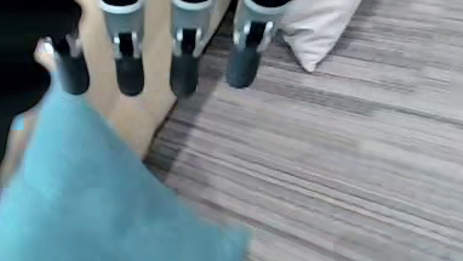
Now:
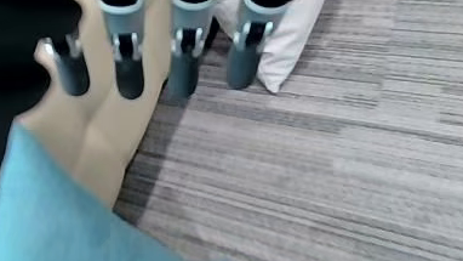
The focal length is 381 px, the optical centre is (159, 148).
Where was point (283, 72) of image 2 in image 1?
[321, 51]
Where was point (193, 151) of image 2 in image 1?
[221, 122]
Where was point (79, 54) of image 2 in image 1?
on the gripper
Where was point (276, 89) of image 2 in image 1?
[312, 67]
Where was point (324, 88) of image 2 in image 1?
[361, 70]
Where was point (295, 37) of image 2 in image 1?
[337, 15]
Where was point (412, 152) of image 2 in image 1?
[445, 139]
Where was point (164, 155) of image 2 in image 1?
[192, 124]
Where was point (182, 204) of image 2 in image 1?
[205, 171]
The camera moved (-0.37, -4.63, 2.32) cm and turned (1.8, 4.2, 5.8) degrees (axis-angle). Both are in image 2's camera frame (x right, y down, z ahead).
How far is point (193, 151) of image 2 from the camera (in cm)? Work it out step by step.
In image 1: (221, 122)
Lens distortion: small
Corrected for the turn = (221, 122) rotated by (-1.8, -4.2, -5.8) degrees = (190, 130)
Disparity in y = 130 - 151 = -21 px
Pixels from centre = 130 - 148 = -18 px
Depth = (focal length * move down - pixels from centre * move ahead) / disparity = (381 * (-4.63) - (-18) * 2.32) / (-21) = (-1764.03 - (-41.76)) / (-21) = -1722.27 / (-21) = 82.0 cm
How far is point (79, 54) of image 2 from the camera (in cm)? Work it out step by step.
In image 1: it moves with the camera, so can't triangulate
Estimated depth ≈ 14.7 cm
